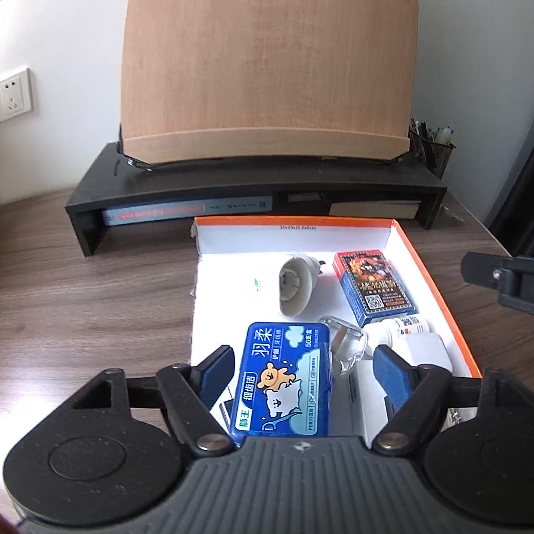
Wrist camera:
If a cursor that belongs on the white plug adapter sat on the white charger instead, which way would it be off, left or right?
Answer: right
The white plug adapter is not as close as the white charger to which side edge of the photo, right or left?
Answer: right
To bring the card deck to the middle of the view, should the image content be dragged left or right?
Answer: left
